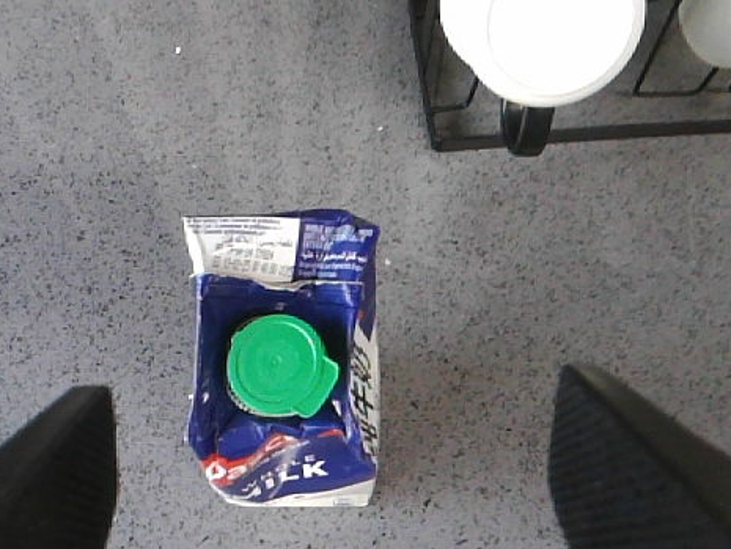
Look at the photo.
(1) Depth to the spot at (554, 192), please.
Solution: 19.4 inches
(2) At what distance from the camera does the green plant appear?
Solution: There isn't a green plant in this view.
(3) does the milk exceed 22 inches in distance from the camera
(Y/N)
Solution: N
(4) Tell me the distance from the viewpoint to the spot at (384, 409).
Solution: 17.2 inches
